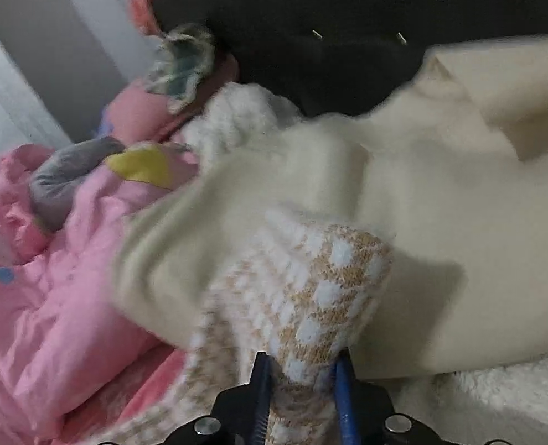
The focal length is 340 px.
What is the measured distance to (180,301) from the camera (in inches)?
9.80

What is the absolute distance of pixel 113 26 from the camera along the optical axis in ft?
6.346

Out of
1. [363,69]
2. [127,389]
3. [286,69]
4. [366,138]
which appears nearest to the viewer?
[366,138]

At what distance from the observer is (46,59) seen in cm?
170.4

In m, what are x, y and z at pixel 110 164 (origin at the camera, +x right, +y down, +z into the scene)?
(-0.197, -0.077, 0.378)

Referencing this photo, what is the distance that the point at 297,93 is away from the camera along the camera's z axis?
0.530 meters

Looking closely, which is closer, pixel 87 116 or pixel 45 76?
pixel 45 76

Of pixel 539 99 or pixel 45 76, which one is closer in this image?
pixel 539 99

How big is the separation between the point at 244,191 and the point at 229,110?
0.193 m

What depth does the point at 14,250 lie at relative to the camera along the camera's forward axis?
0.402 m

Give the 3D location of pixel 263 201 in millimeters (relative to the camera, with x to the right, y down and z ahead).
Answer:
(-8, -17, 267)

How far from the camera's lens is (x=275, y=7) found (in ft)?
1.365

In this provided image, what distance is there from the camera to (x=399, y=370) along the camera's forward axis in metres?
0.127

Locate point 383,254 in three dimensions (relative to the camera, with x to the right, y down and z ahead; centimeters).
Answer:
(3.7, 1.0, 11.0)

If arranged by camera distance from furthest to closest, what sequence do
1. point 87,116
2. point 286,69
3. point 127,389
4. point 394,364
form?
point 87,116
point 286,69
point 127,389
point 394,364

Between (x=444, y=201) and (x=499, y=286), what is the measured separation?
2.10 inches

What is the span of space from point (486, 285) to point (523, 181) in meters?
0.054

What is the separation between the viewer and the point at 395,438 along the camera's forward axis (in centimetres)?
6.3

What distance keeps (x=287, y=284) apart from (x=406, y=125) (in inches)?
6.32

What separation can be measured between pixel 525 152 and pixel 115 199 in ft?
1.187

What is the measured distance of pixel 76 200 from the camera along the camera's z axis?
0.383 metres

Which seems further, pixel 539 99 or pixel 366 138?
pixel 366 138

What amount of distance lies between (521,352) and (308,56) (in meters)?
0.441
